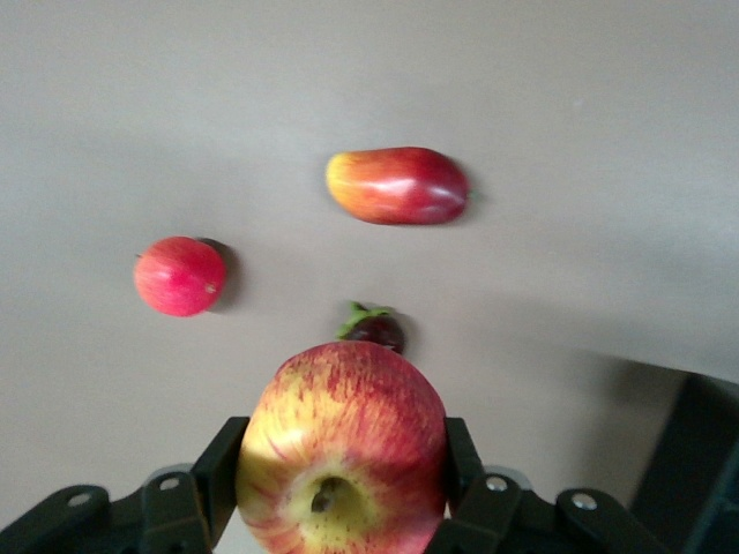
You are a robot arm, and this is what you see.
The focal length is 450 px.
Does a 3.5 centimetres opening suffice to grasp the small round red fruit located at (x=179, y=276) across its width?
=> No.
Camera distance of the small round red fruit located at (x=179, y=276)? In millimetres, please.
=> 404 millimetres.
